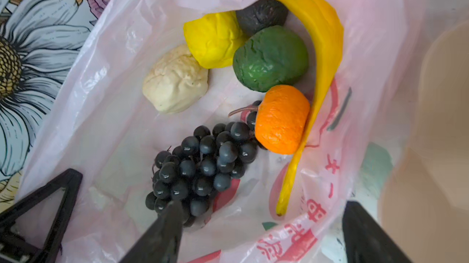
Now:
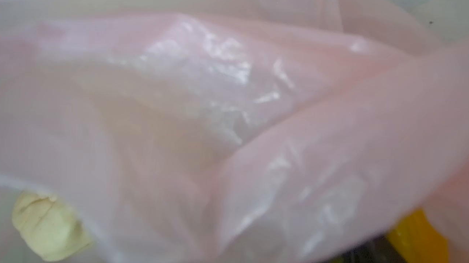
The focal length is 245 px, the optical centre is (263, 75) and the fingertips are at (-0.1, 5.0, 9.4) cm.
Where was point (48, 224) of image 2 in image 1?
[163, 84]
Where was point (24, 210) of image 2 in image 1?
[148, 81]
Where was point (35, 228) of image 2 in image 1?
[153, 90]
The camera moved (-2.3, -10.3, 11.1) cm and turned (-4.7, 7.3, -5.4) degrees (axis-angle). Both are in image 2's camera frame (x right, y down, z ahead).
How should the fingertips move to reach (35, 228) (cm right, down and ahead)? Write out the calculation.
In image 1: (153, 90)
Lens distortion: small
Corrected for the turn = (153, 90) rotated by (4.7, -7.3, 5.4) degrees = (113, 58)
Shift in y = 58 - 228 = -170 px
Pixels from centre = 58 - 75 = -17 px
Depth = (focal length × move down - pixels from centre × move ahead) / shift = (245 × (-10.3) - (-17) × 11.1) / (-170) = (-2523.5 - (-188.7)) / (-170) = -2334.8 / (-170) = 13.7 cm
Right of the camera ≈ -12.8 cm
Down from the camera ≈ 8.0 cm
From the fingertips = (right, down, depth) - fingertips = (-12.8, 8.0, 13.7) - (-0.1, 5.0, 9.4) = (-12.7, 3.0, 4.3) cm
Between the fingers? no
